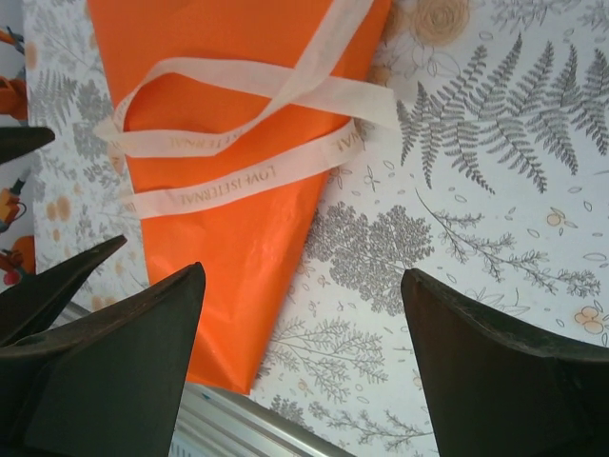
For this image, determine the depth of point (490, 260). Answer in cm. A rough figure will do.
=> 26cm
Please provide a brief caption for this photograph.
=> Pale lettered ribbon on bright orange material
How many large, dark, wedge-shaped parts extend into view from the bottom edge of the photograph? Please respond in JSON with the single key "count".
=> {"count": 2}
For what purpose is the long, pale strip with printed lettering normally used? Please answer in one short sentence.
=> It is normally used to tie or decorate gifts and bouquets.
